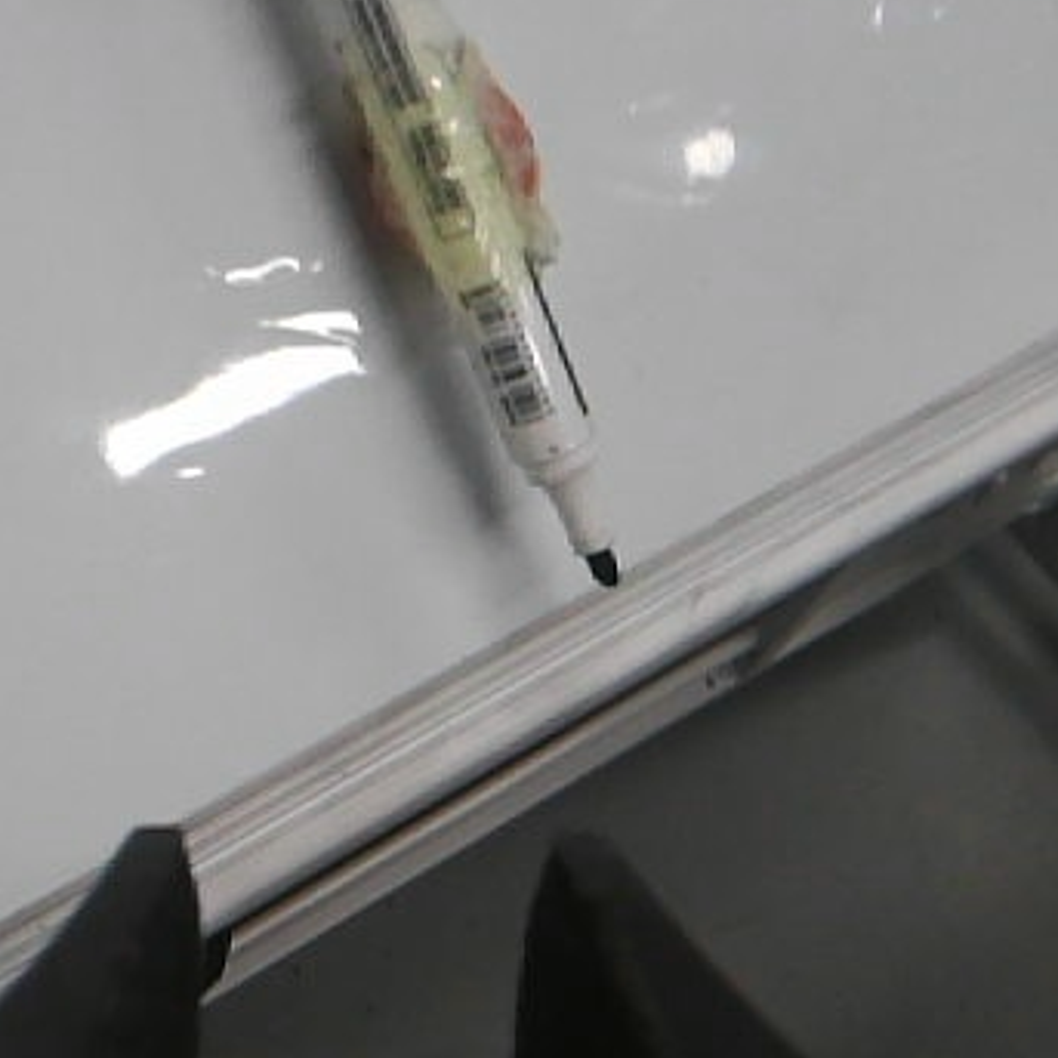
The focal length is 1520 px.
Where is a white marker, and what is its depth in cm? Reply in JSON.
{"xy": [417, 81], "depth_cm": 22.4}
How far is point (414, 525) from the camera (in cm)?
25.9
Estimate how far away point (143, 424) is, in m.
0.236
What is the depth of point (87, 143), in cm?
22.6
